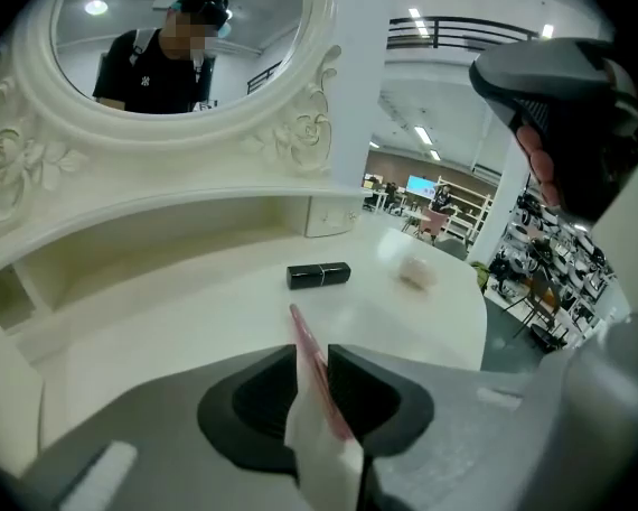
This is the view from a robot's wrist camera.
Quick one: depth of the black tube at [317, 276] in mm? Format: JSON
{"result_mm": 179}
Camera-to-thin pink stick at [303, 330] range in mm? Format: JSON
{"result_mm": 132}
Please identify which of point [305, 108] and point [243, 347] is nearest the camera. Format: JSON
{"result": "point [243, 347]"}
